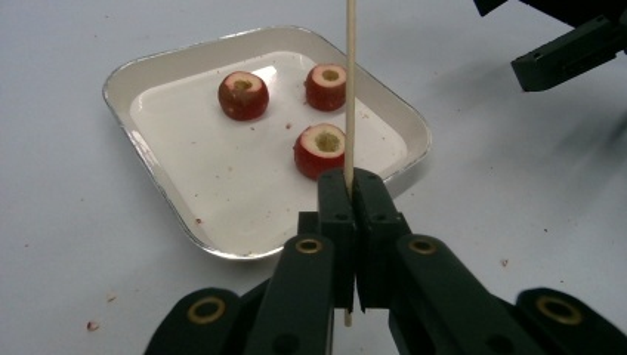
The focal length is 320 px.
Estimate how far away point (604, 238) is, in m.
0.184
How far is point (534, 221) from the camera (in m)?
0.185
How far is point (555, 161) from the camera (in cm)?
22.1
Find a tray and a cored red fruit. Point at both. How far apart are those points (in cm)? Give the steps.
Tray: at (235, 190), depth ≈ 16.5 cm
Cored red fruit: at (243, 90), depth ≈ 18.5 cm
Gap in the image plane ≈ 5.6 cm
Depth gap = 18.5 - 16.5 = 2.0 cm
Total distance = √(gap in the image plane² + depth gap²) = √(5.6² + 2.0²) = 5.9 cm
